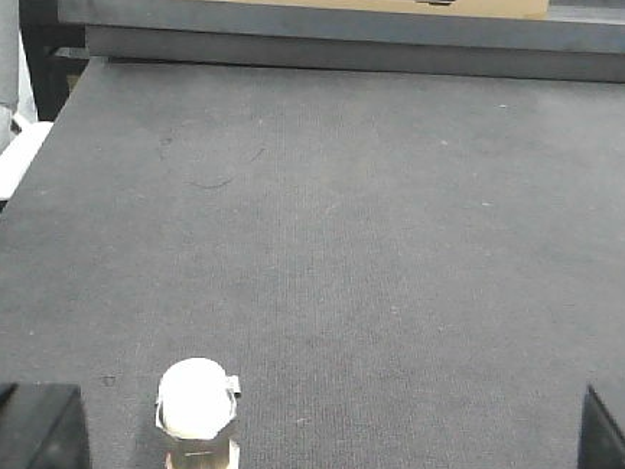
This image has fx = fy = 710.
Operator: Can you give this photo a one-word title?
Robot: Workbench
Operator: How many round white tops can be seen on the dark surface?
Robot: Just one
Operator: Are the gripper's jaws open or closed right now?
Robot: They're open
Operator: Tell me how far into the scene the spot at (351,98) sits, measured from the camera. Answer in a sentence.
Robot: The depth is 837 mm.
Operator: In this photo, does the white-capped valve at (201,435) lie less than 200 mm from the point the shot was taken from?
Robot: no
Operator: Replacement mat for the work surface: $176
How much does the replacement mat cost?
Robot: The replacement mat costs $176.
